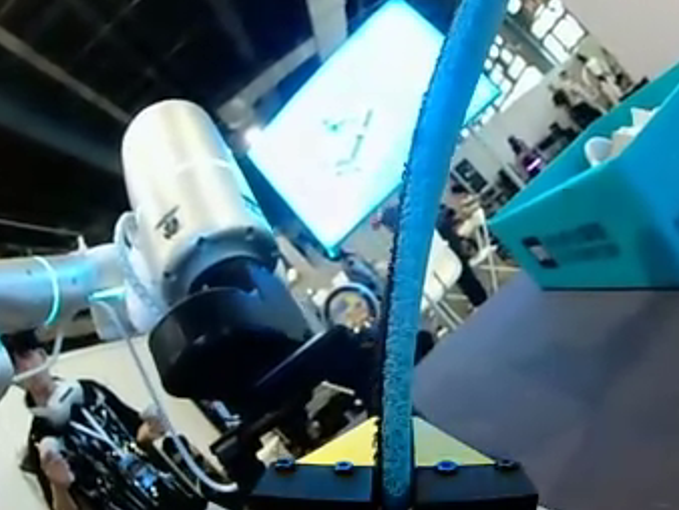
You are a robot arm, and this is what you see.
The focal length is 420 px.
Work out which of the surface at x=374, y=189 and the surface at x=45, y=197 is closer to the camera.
the surface at x=374, y=189
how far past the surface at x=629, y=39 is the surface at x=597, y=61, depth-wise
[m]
0.99 m
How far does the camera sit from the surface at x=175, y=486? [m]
1.27 m
